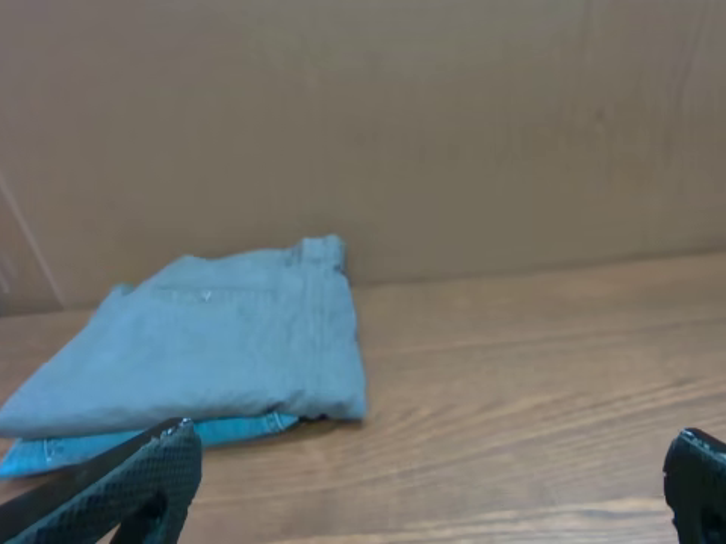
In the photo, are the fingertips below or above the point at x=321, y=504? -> above
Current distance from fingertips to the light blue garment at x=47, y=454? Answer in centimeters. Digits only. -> 44.4
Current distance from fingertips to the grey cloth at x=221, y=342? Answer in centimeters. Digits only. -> 39.9
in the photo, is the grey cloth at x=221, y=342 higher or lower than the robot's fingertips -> higher
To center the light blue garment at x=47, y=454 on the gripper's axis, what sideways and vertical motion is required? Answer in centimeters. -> left by 31.3, down by 23.0
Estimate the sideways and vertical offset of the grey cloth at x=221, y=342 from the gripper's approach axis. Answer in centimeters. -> left by 19.5, down by 17.9
